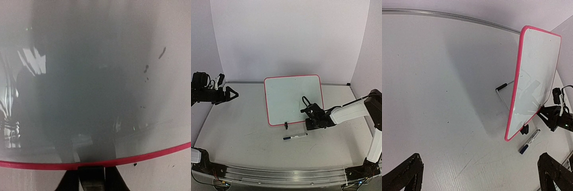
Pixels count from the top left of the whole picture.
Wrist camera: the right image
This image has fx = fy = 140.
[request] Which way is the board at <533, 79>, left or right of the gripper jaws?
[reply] Right
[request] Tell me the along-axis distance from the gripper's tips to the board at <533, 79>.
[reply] Around 231 mm
